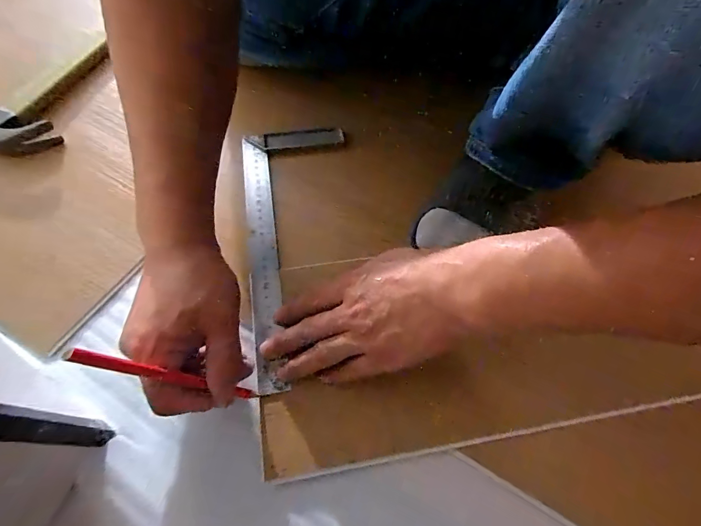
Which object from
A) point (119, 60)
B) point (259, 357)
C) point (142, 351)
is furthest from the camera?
point (259, 357)

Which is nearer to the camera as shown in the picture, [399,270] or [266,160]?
[399,270]

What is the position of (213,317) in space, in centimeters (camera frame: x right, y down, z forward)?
(-9.8, 3.9, 27.1)

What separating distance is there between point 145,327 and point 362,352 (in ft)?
0.501

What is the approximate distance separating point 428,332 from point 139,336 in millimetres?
194

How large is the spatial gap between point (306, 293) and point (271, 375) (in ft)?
0.252

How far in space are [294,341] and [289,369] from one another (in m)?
0.023

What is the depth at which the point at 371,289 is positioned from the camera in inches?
11.47

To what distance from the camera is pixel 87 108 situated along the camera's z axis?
458mm

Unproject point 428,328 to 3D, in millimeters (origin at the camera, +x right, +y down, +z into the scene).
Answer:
(55, 46, 265)

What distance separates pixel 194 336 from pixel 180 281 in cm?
4.0

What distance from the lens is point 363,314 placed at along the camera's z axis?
0.944 ft

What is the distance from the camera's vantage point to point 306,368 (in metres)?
0.312

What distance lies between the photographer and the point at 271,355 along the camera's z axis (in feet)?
1.076

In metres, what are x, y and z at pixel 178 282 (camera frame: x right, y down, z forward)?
(-0.121, 0.014, 0.266)

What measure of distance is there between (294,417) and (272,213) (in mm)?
208

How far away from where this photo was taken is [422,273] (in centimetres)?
27.4

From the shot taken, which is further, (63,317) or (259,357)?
(63,317)

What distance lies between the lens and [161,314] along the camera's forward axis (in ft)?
0.828

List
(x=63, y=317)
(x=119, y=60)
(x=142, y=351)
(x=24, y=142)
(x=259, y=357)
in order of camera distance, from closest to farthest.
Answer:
1. (x=142, y=351)
2. (x=119, y=60)
3. (x=259, y=357)
4. (x=63, y=317)
5. (x=24, y=142)

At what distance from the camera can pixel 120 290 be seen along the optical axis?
0.367 meters

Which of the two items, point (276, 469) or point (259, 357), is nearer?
point (276, 469)

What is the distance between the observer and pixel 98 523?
0.267 meters
